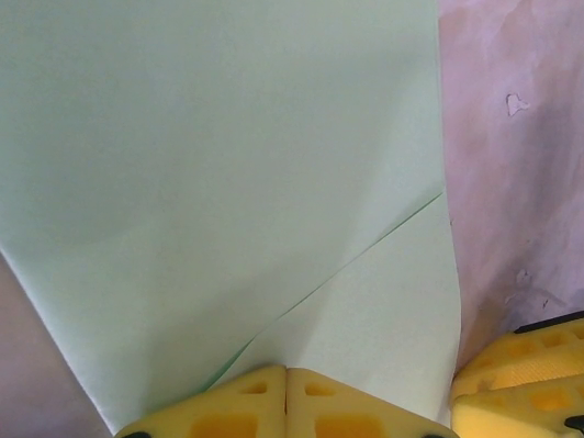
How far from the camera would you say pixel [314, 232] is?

Seen from the camera, pixel [314, 232] lies at a depth of 91 mm.

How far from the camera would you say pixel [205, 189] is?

Seen from the camera, pixel [205, 189] lies at a depth of 71 mm.

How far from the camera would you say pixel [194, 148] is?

Seen from the camera, pixel [194, 148] lies at a depth of 69 mm.

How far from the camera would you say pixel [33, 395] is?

Seen from the camera, pixel [33, 395] lies at a depth of 60 mm.

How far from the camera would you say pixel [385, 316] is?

Seen from the camera, pixel [385, 316] lies at a depth of 116 mm.

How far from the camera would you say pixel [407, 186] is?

Seen from the camera, pixel [407, 186] lies at a depth of 109 mm.

